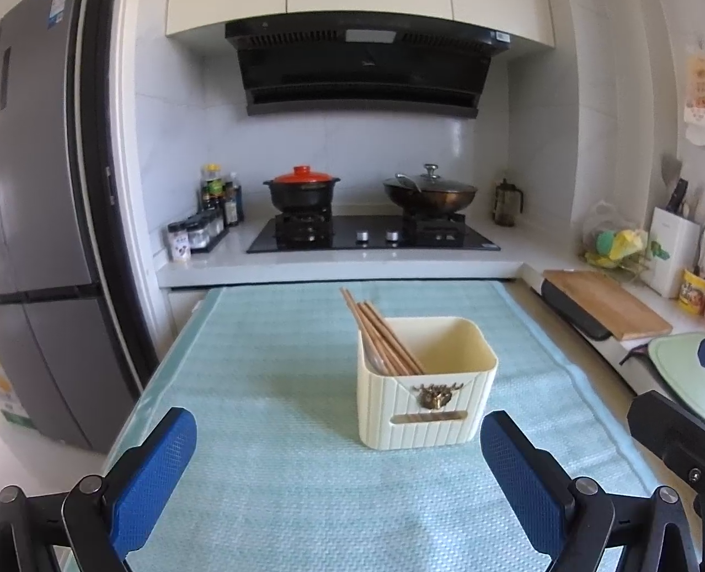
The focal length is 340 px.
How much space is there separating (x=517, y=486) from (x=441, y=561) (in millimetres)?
283

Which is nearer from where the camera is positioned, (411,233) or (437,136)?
(411,233)

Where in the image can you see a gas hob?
[372,232]

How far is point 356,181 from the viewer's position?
135.0 cm

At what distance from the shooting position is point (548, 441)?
1.295ft

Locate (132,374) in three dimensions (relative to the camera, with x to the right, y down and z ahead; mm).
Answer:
(-696, 269, 890)

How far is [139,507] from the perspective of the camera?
6.0cm

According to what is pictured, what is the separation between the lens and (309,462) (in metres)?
0.383

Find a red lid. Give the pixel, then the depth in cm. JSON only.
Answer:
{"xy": [303, 176], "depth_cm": 104.3}

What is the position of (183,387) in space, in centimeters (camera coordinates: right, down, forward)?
(-28.1, 16.4, 49.9)

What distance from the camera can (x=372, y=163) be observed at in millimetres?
1326

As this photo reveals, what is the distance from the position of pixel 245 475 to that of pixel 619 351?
665 millimetres

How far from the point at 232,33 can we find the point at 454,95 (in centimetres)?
81.5

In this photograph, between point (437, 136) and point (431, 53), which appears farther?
point (437, 136)

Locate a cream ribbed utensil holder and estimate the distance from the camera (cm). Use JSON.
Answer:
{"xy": [426, 385], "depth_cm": 35.6}

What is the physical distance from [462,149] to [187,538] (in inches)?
59.04

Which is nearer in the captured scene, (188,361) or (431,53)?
(188,361)

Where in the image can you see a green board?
(698,381)

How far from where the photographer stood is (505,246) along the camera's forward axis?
1.032 m

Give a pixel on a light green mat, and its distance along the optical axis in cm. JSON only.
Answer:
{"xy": [284, 501], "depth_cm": 32.7}

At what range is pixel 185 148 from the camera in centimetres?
101.3

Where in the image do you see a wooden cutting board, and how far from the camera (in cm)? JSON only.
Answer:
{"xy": [606, 304], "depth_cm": 60.7}

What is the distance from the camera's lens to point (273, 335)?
65.3cm
